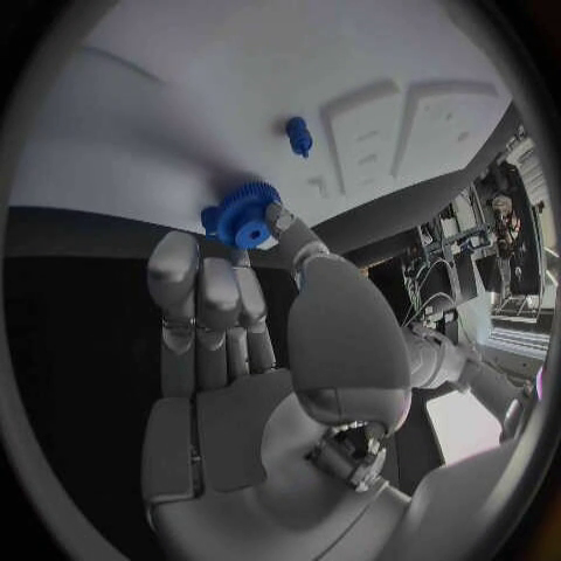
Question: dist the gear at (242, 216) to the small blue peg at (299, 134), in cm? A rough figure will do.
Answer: 7 centimeters.

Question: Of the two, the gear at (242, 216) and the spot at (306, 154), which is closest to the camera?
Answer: The spot at (306, 154).

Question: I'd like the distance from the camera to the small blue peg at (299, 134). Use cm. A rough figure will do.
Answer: 8 centimeters.

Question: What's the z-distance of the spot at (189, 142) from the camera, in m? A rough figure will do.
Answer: 0.07 meters.

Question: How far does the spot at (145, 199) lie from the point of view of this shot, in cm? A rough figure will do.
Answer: 9 centimeters.

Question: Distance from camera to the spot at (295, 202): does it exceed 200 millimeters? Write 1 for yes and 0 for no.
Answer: 0

